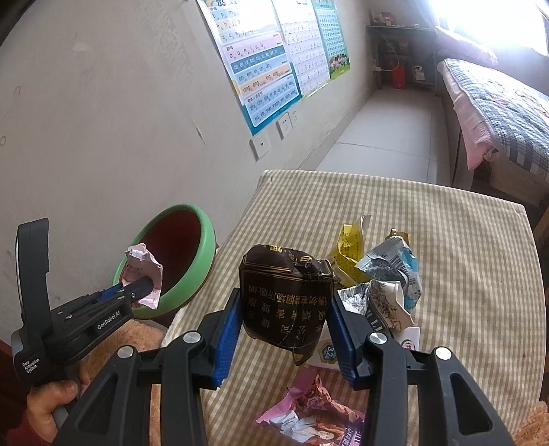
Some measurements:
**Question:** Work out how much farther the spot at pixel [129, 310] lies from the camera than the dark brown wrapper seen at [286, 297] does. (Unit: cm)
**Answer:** 5 centimeters

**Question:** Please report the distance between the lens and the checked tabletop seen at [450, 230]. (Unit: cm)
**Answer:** 27 centimeters

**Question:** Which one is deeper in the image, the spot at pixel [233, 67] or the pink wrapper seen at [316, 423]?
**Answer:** the spot at pixel [233, 67]

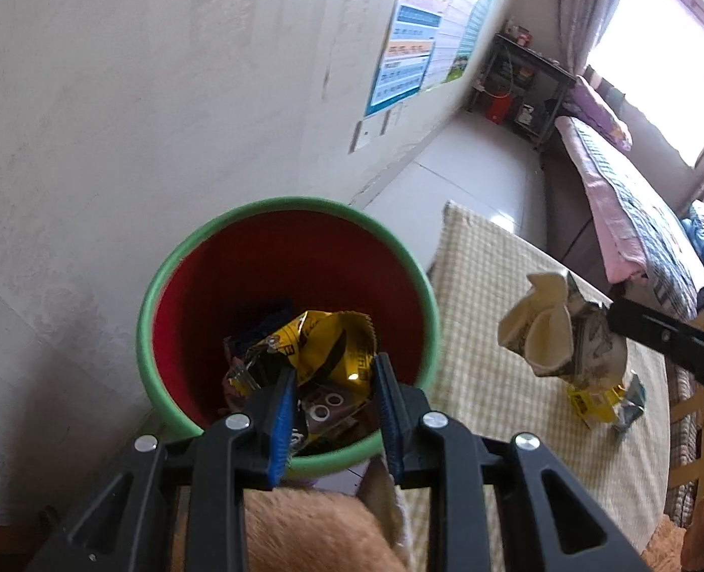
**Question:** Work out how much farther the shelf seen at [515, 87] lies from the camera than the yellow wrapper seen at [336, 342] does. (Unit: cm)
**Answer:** 174 centimeters

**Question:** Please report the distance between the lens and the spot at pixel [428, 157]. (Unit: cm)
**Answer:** 137 centimeters

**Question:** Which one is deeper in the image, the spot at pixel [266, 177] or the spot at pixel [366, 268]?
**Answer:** the spot at pixel [266, 177]

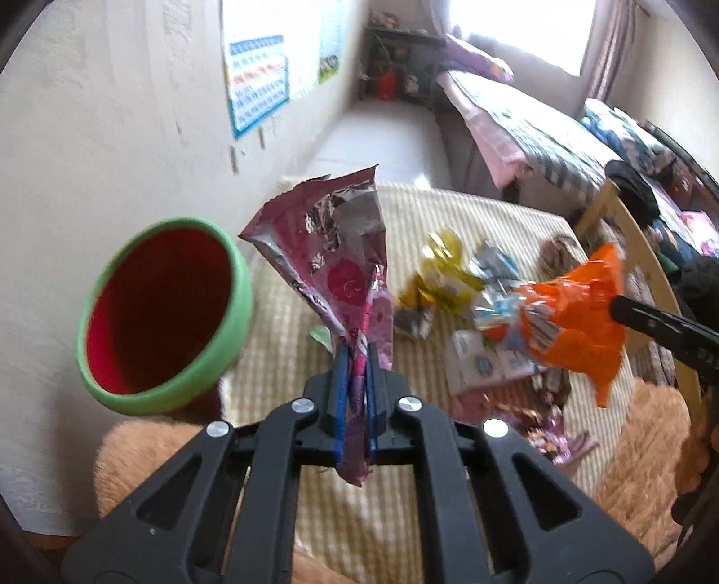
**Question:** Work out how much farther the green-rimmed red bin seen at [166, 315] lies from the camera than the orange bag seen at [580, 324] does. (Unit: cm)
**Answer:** 25 centimeters

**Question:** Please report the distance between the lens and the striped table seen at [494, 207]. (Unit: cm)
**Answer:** 42 centimeters

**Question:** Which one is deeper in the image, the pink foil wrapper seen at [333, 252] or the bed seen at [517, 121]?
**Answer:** the bed

